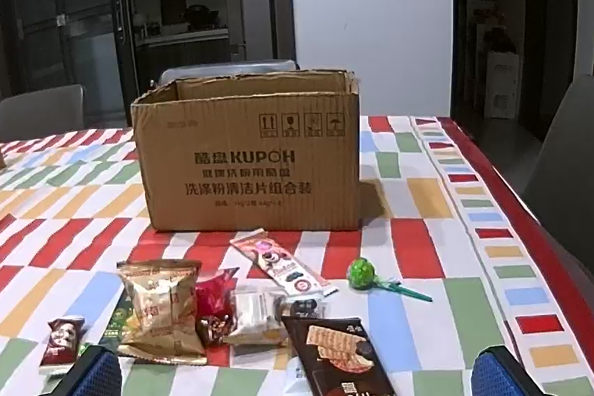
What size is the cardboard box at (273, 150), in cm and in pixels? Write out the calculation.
Physical size: about 22.9 cm
Endpoints: (137, 151), (358, 150)
Apparent size = sqrt((358 - 137)^2 + (151 - 150)^2) = 221 px
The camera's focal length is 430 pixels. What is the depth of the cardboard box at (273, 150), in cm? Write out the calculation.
Depth = focal length * physical size / apparent size = 430 * 22.9 / 221 = 44.6 cm
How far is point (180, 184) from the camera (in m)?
0.45
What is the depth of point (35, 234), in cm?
49.5
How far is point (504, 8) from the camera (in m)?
3.19
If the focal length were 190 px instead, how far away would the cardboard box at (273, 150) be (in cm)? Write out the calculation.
Depth = focal length * physical size / apparent size = 190 * 22.9 / 221 = 19.7 cm
